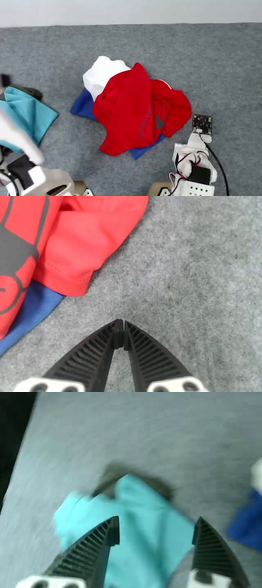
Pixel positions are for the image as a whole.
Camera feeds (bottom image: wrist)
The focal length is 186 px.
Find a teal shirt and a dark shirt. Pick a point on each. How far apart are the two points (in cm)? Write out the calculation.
Teal shirt: at (143, 522), depth ≈ 30.1 cm
Dark shirt: at (119, 471), depth ≈ 33.1 cm
Gap in the image plane ≈ 9.5 cm
Depth gap = 33.1 - 30.1 = 3.0 cm
Straight-line distance = √(gap in the image plane² + depth gap²) = √(9.5² + 3.0²) = 10.0 cm
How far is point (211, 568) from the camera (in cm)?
8.3
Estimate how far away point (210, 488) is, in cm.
29.8
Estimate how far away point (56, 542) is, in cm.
34.8
